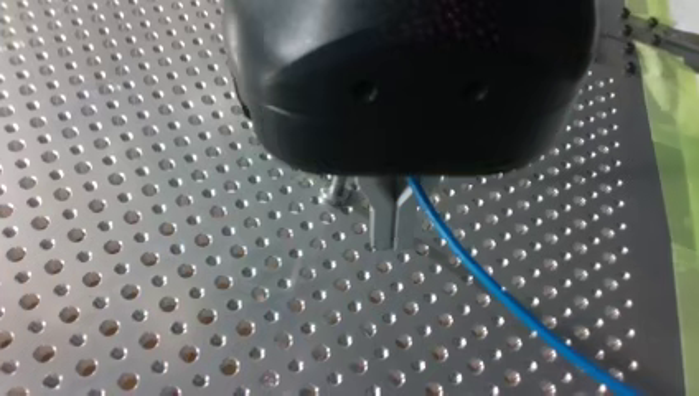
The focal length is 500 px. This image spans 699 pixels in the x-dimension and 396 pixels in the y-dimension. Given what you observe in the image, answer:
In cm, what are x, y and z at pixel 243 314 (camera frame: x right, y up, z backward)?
(-5.8, -5.2, -25.8)

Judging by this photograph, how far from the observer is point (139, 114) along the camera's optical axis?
0.317 m

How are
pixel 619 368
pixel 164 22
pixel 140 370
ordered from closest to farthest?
1. pixel 140 370
2. pixel 619 368
3. pixel 164 22

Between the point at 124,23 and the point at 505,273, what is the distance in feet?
1.022

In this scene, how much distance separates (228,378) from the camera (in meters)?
0.239

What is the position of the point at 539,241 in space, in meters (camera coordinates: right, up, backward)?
(0.118, -0.018, -0.322)

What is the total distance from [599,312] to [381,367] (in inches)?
5.55

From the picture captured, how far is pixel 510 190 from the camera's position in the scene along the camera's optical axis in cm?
34.4

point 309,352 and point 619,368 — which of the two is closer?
point 309,352

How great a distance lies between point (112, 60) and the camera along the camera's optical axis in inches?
13.40

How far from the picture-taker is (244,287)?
266 mm

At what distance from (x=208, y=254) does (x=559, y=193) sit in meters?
0.237

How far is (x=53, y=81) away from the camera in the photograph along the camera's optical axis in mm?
317

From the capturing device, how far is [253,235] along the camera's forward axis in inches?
11.19

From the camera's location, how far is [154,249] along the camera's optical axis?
26.8cm

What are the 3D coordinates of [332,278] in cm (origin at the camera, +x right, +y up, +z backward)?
(-1.3, -3.6, -27.9)

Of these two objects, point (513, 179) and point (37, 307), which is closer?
point (37, 307)

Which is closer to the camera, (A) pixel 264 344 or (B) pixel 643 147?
(A) pixel 264 344

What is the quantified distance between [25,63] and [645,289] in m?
0.419

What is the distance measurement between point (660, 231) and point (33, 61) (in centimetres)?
43.2

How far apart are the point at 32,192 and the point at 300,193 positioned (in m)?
0.146

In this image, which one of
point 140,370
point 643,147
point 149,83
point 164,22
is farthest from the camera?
point 643,147

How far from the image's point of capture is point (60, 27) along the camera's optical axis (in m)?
0.344
